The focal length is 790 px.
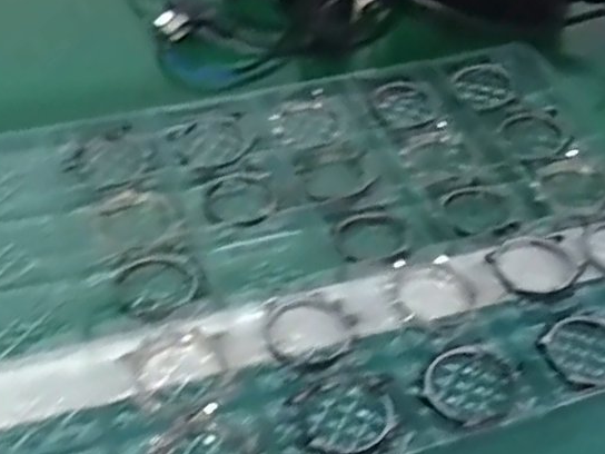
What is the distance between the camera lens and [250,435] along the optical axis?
36.8 centimetres

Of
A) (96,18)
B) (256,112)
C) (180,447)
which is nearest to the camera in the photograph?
(180,447)

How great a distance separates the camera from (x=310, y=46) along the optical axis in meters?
0.612

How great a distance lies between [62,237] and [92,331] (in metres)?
0.086

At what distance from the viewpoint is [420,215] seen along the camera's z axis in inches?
19.14

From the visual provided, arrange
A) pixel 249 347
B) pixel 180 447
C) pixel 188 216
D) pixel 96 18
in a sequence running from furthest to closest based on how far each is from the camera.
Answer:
1. pixel 96 18
2. pixel 188 216
3. pixel 249 347
4. pixel 180 447

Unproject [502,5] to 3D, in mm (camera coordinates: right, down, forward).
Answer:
(171, -188, 687)

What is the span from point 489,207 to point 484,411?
0.159 m

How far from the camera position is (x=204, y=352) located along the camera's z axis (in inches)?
15.93

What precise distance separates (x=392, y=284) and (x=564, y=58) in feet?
1.259

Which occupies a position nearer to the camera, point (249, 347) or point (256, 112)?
point (249, 347)

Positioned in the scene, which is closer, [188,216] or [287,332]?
[287,332]

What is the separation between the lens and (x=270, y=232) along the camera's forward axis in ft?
1.565

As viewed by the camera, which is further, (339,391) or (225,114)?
(225,114)

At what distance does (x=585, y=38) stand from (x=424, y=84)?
0.655 feet

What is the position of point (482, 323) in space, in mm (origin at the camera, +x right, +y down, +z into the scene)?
(97, 52, 419)

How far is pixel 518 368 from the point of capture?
1.319 feet

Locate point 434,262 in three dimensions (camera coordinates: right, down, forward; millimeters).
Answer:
(76, 20, 448)

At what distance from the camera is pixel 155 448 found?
0.360 m

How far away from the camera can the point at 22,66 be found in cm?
75.5

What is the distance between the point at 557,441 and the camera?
0.387 meters

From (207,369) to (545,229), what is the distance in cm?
22.5

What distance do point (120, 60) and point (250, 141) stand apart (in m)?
0.269
